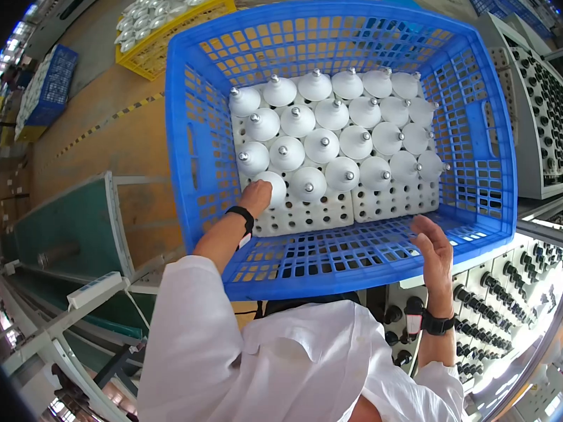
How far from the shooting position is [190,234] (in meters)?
0.405

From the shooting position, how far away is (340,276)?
414 mm

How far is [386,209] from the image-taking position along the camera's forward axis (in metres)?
0.723

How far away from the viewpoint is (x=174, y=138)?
1.227 feet

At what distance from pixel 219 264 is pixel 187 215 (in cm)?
12.5

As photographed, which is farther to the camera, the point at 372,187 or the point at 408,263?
the point at 372,187

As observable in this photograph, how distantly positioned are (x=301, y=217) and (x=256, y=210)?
0.896ft

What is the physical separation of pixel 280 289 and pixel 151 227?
144.1 cm

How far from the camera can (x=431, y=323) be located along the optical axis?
27.6 centimetres

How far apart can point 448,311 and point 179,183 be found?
54.6 centimetres

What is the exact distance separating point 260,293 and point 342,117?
1.962ft

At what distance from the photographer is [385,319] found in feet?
1.905

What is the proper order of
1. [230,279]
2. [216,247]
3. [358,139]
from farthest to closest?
[358,139] → [230,279] → [216,247]

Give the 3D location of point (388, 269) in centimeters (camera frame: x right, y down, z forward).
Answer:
(21.3, 11.9, 38.6)

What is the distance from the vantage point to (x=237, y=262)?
584 millimetres

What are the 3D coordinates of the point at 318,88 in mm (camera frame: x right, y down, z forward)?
(119, -410, 635)

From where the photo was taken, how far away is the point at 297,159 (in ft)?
2.292

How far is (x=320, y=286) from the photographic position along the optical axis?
398 mm

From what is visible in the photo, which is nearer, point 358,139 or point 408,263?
point 408,263

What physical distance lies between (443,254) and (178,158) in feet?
1.678

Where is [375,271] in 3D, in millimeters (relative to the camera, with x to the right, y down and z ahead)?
(185, 121, 389)

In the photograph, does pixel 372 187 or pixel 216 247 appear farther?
pixel 372 187

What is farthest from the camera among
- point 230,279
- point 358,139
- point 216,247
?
point 358,139
